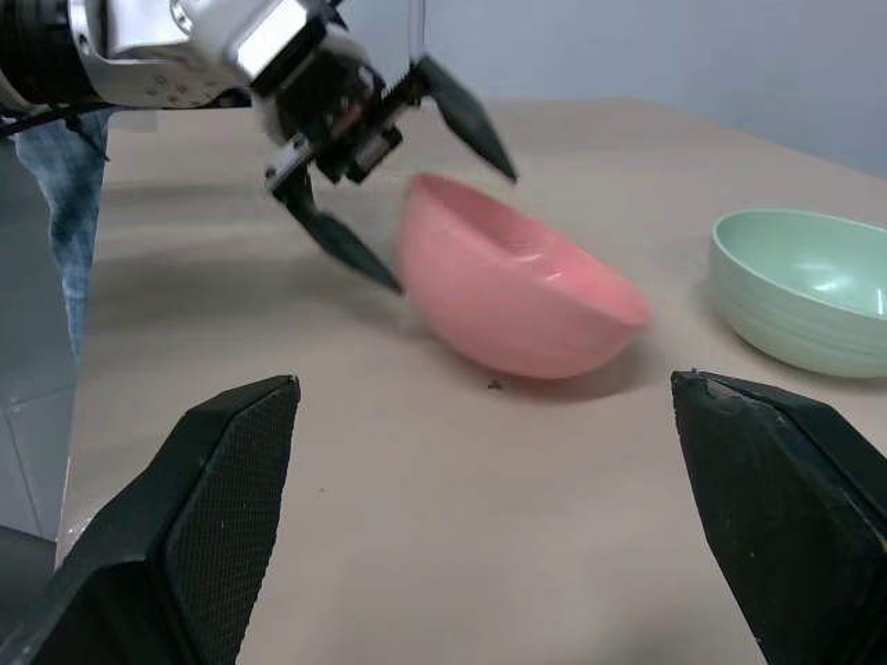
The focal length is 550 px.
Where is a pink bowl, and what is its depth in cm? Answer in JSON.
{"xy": [524, 304], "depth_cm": 21.7}
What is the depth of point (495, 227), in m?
0.295
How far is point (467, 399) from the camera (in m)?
0.249
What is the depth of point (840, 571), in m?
0.060
